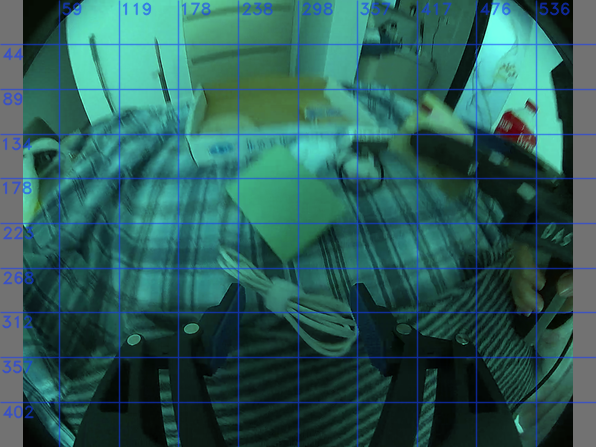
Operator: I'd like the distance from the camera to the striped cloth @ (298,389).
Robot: Roughly 0.103 m.
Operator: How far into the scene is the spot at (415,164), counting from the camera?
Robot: It's about 0.105 m away.
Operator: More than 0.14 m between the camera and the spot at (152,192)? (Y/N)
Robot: Y
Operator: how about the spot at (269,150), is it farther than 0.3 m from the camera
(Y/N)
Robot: N
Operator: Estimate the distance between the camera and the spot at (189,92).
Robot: 1.147 m or so.
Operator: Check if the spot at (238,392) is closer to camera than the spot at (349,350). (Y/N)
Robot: Y
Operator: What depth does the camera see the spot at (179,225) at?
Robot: I'd estimate 0.184 m.
